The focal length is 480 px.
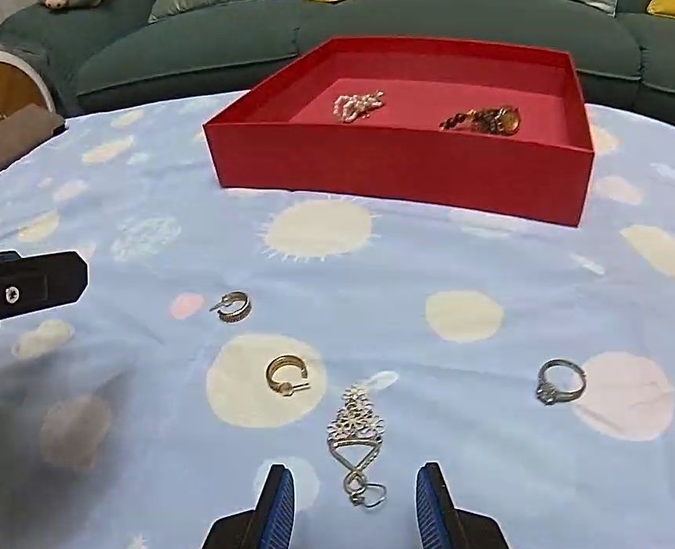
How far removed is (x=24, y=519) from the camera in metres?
0.151

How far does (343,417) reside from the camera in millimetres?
177

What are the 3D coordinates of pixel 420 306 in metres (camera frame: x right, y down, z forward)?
(0.038, 0.014, 0.217)

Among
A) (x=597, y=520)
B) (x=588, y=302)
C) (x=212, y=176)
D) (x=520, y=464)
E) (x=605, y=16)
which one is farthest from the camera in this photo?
(x=605, y=16)

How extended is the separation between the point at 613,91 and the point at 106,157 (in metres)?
0.875

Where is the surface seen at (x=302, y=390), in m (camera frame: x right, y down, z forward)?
(-0.014, 0.046, 0.189)

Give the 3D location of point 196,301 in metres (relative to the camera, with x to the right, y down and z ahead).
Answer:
(-0.073, 0.013, 0.242)

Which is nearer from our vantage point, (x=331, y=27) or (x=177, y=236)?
(x=177, y=236)

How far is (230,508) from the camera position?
5.98 inches

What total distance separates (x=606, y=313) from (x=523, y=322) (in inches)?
1.69

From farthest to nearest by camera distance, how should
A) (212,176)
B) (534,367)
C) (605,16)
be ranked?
(605,16) > (212,176) > (534,367)

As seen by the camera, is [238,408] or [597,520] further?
[238,408]

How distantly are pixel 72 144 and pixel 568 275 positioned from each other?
1.798 feet

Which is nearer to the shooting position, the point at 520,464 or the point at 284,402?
the point at 520,464

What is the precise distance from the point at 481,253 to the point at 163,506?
0.622 feet

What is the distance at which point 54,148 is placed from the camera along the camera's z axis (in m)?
0.513

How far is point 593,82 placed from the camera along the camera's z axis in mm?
786

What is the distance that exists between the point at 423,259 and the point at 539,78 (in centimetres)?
29.5

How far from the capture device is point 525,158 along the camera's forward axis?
0.238 metres

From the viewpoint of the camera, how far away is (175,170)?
375 mm

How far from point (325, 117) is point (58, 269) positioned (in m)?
0.307

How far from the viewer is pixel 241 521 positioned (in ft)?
0.298

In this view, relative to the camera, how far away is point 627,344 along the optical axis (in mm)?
183
